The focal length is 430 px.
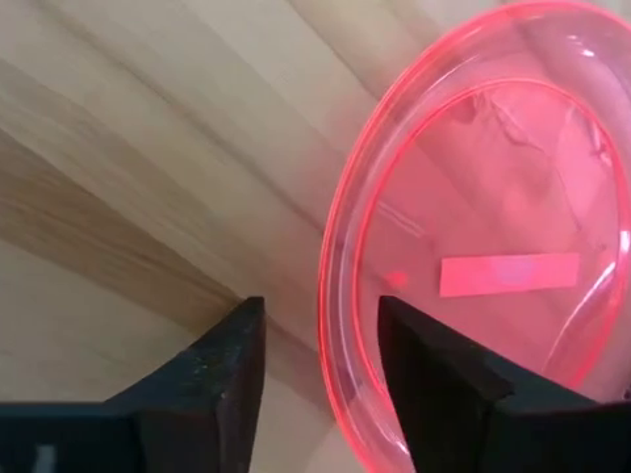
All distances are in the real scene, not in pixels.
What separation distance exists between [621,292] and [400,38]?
14.0 centimetres

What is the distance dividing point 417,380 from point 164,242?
0.062 metres

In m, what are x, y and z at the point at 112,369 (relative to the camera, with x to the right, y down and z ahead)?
(-0.047, 0.031, 0.094)

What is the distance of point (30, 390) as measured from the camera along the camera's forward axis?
0.287ft

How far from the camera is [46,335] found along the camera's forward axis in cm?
8.8

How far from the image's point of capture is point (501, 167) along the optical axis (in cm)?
13.9

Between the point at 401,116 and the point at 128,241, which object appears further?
the point at 401,116

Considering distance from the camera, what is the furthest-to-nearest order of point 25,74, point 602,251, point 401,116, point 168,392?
point 602,251 > point 401,116 > point 25,74 > point 168,392

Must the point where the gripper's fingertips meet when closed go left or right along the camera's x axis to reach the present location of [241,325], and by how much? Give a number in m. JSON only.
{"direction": "left", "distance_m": 0.018}

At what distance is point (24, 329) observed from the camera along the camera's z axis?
0.086 m

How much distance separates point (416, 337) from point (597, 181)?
0.396ft

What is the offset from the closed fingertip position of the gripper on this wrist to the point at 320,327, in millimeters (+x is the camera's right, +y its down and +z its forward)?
(-2, 6, 7)

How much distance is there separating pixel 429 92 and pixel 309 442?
0.104 metres

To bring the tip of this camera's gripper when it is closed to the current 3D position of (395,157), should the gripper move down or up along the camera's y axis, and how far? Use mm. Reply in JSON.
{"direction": "up", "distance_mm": 41}

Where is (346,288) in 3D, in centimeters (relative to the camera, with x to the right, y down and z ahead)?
(0.8, 1.4, 11.9)

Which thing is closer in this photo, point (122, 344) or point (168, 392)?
point (168, 392)

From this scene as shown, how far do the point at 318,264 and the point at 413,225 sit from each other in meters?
0.033

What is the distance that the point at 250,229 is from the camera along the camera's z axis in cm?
10.5

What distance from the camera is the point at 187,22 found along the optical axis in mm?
93

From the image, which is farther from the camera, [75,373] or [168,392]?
[75,373]

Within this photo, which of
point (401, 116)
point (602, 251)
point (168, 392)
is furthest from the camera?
point (602, 251)

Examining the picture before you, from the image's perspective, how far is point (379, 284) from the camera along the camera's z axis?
0.409 feet

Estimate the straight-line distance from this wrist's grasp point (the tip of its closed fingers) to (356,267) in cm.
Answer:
1.7

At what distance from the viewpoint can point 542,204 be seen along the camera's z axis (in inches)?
5.92

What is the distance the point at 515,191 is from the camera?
0.144 metres

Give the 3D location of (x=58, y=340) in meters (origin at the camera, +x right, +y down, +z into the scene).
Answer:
(-0.056, 0.023, 0.089)

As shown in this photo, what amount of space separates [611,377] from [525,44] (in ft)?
0.465
